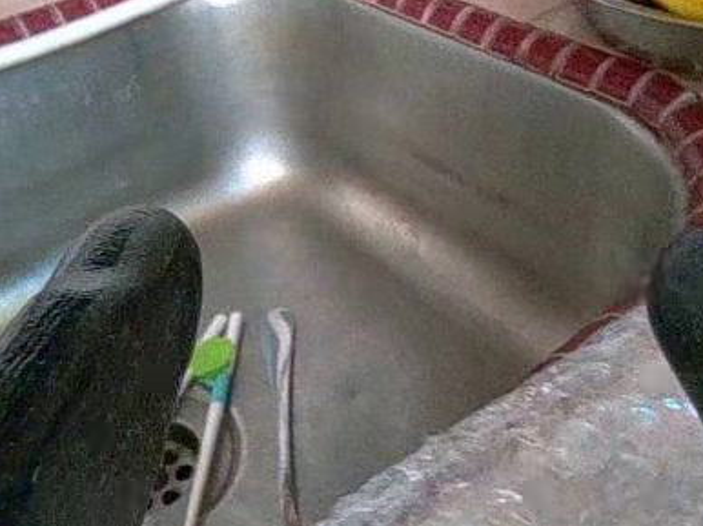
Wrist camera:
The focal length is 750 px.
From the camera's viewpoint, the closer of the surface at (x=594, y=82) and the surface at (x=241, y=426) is the surface at (x=594, y=82).
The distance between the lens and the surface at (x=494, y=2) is 33.4 centimetres.
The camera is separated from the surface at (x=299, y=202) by 45.4 centimetres.
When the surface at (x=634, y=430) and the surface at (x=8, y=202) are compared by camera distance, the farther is the surface at (x=8, y=202).
